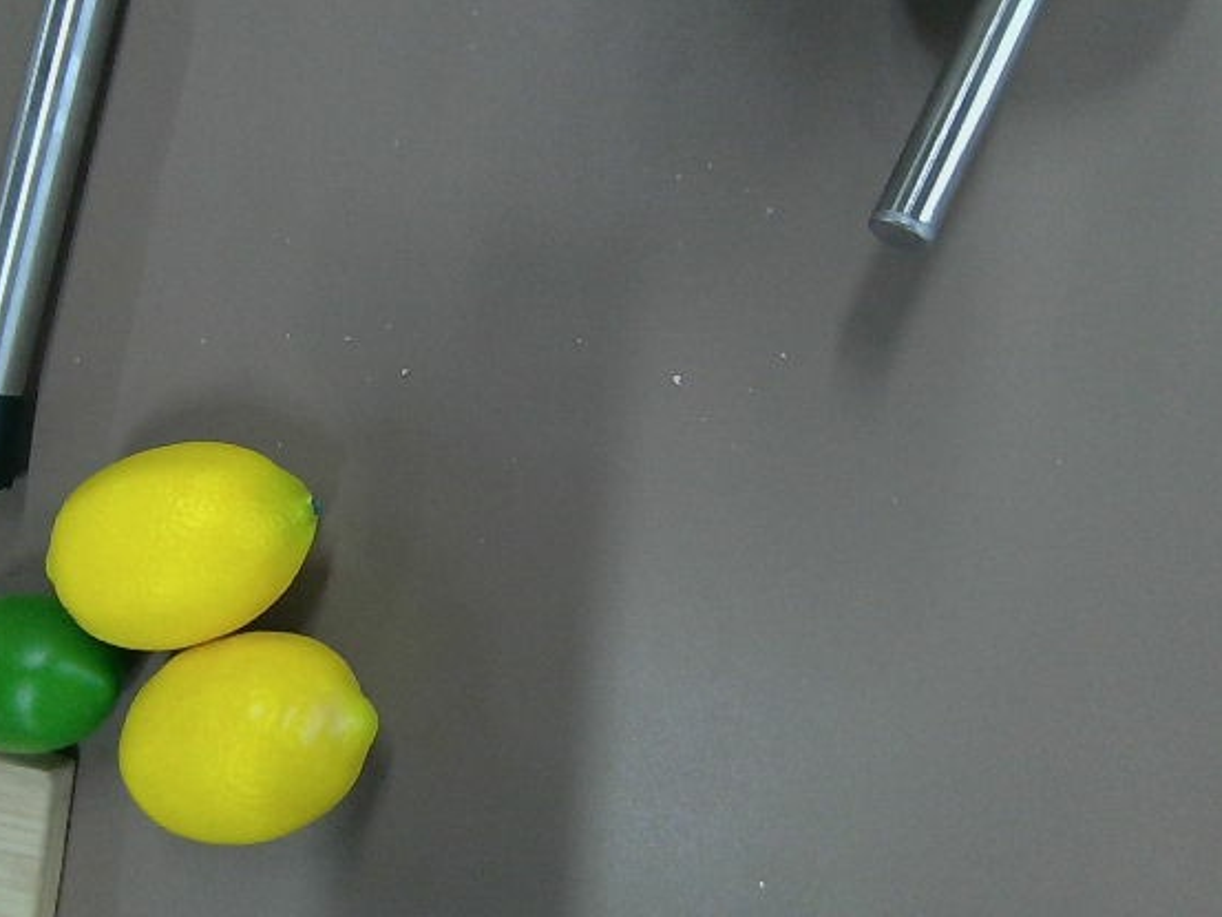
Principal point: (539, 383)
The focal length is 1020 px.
**Question:** Locate the lemon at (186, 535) in 3D relative to the camera. Output x, y, z in inches, where the axes are x right, y down, z forward.
**Answer:** (-4.4, 1.9, 12.6)

